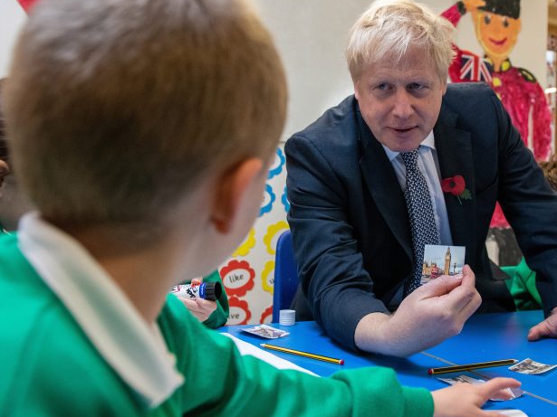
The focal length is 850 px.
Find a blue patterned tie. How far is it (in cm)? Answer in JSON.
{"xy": [418, 216], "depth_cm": 159.5}
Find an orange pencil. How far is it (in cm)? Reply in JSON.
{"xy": [303, 354], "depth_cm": 123.6}
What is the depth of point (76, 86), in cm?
67.5
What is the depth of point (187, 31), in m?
0.70
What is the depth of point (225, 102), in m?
0.72
